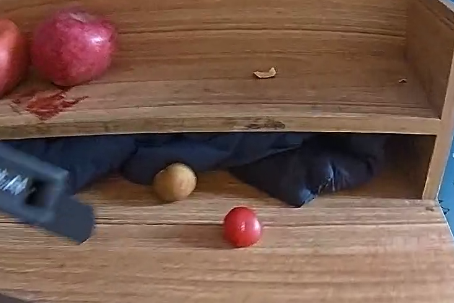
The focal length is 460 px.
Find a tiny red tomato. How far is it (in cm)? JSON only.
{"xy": [242, 227], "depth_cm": 28.9}
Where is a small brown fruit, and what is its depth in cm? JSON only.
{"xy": [174, 182], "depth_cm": 31.6}
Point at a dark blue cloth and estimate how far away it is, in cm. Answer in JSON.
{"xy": [293, 160], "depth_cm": 32.2}
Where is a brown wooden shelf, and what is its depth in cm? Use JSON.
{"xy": [262, 98], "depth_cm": 30.5}
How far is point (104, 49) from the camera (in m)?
0.311
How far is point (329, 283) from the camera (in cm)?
26.9
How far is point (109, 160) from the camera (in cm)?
32.5
